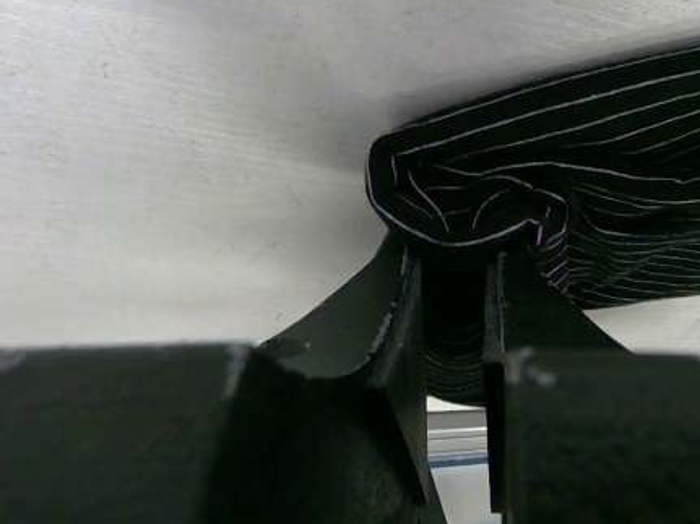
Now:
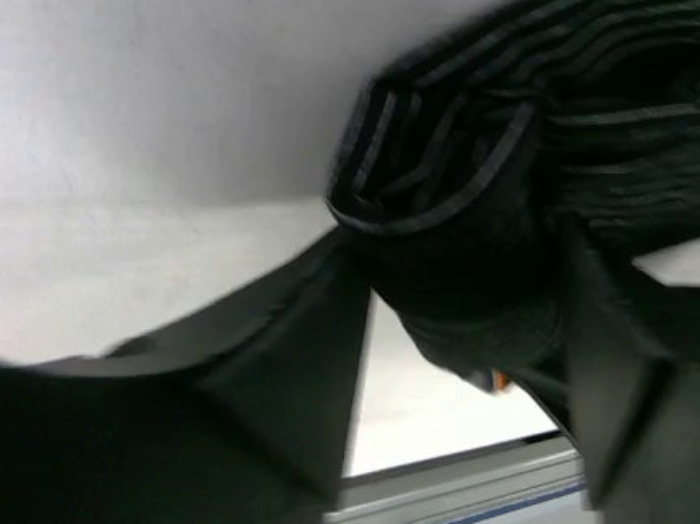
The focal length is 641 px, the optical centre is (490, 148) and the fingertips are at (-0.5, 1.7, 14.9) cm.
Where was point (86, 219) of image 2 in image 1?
[201, 181]
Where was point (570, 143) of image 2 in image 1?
[690, 191]
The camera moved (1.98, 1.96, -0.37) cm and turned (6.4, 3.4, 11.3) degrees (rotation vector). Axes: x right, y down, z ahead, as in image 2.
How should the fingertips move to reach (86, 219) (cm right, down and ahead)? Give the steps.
Match in image 1: (201, 181)
Lens distortion: small
Corrected for the turn = (201, 181) rotated by (-6.4, -3.4, -11.3) degrees = (169, 318)
Shift in y = 318 - 219 = 99 px
Pixels from centre = 318 - 148 = 170 px
Depth = (focal length · move down - pixels from centre · move ahead) / shift = (641 · 1.96 - 170 · (-0.37)) / 99 = (1256.36 - (-62.9)) / 99 = 1319.26 / 99 = 13.3 cm
Right of the camera = (x - centre x) · depth / focal length = (86 - 490) · 13.3 / 641 = -8.4 cm
Down from the camera = (y - centre y) · depth / focal length = (219 - 148) · 13.3 / 641 = 1.5 cm
From the fingertips = (right, down, depth) - fingertips = (-8.4, 1.5, 13.3) - (-0.5, 1.7, 14.9) = (-7.9, -0.2, -1.6) cm
If I closed now, would that point be between the fingertips? no
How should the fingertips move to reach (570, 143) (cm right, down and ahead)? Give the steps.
Match in image 1: (690, 191)
Lens distortion: small
Corrected for the turn = (690, 191) rotated by (-6.4, -3.4, -11.3) degrees = (662, 226)
Shift in x = 662 - 570 = 92 px
Pixels from centre = 662 - 490 = 172 px
Depth = (focal length · move right - pixels from centre · move ahead) / shift = (641 · 1.98 - 172 · (-0.37)) / 92 = (1269.18 - (-63.64)) / 92 = 1332.82 / 92 = 14.5 cm
Right of the camera = (x - centre x) · depth / focal length = (570 - 490) · 14.5 / 641 = 1.8 cm
Down from the camera = (y - centre y) · depth / focal length = (143 - 148) · 14.5 / 641 = -0.1 cm
From the fingertips = (right, down, depth) - fingertips = (1.8, -0.1, 14.5) - (-0.5, 1.7, 14.9) = (2.3, -1.8, -0.4) cm
If I closed now, would that point be between the fingertips? maybe
